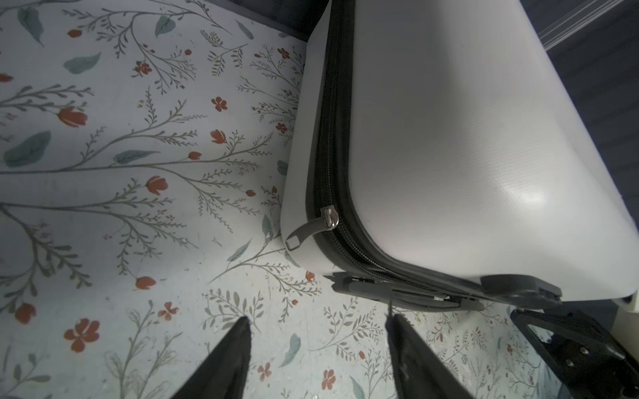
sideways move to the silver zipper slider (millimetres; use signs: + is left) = -5
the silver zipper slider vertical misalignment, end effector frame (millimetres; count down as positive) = -10
